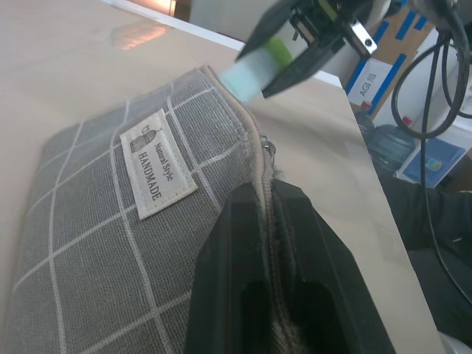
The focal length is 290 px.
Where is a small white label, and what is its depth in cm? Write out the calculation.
Position in the image: (159, 175)
Opposite edges: (128, 174), (179, 152)
Size in the image = √((179 - 128)² + (174 - 152)²) = 56 px
True size ≈ 2.7 cm
Distance = focal length · true size / size in the image = 290 · 2.7 / 56 = 14.0 cm
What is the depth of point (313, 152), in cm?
32.5
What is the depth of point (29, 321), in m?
0.109
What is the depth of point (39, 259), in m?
0.126
